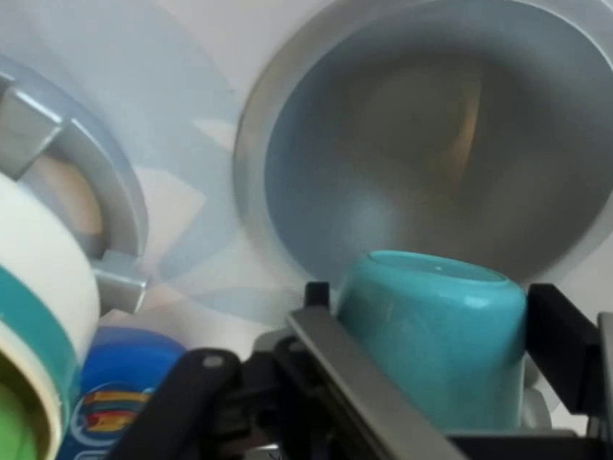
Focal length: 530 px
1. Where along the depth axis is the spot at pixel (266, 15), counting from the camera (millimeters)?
169 mm.
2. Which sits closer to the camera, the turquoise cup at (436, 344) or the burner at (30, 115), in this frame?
The turquoise cup.
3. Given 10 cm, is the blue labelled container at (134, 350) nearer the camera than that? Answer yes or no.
No.
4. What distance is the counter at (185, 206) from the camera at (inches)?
8.3 in.
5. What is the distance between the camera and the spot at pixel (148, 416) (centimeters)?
9.3 cm.
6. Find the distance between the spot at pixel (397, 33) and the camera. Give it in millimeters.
175 mm.
